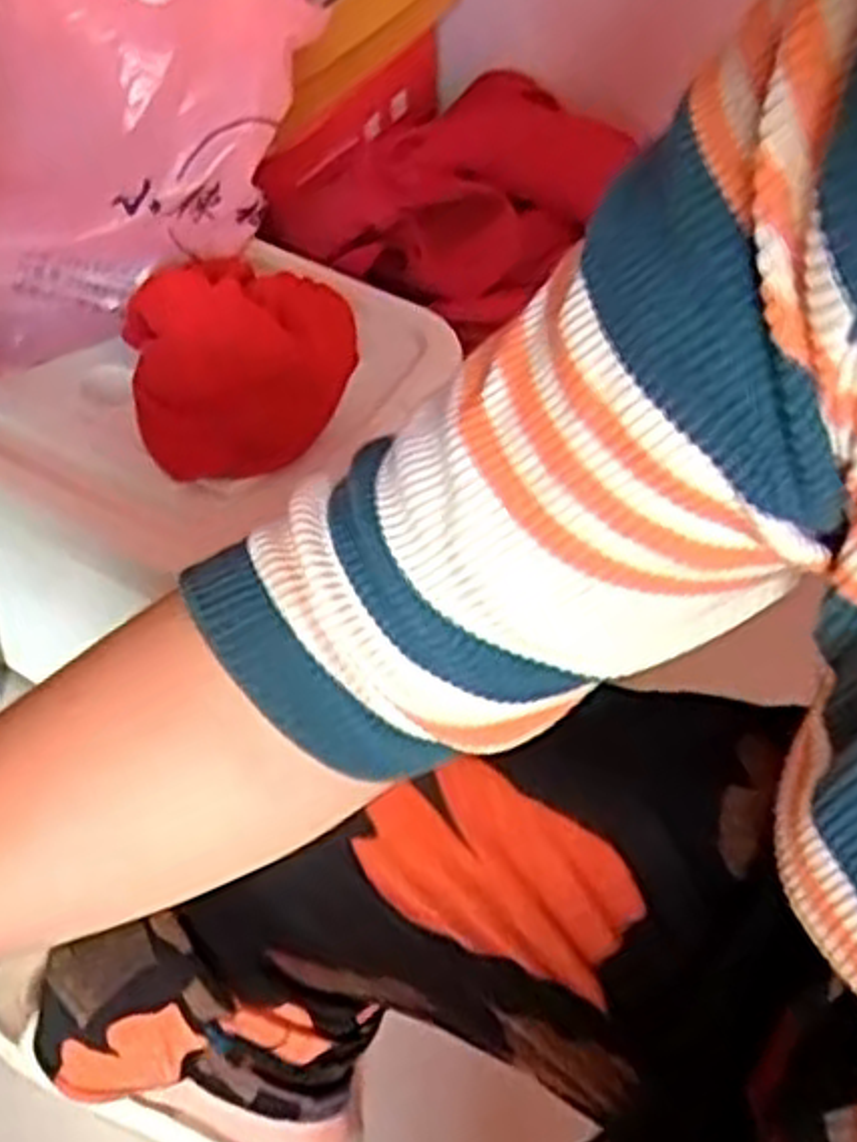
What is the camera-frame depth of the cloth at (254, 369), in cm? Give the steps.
Edges: (126, 343), (358, 343)
Real size parallel to the image plane ~ 15.7 cm
Apparent size = 358 - 126 = 232 px
Focal length ~ 1230 px
Depth = focal length * real size / apparent size = 1230 * 15.7 / 232 = 83.2 cm
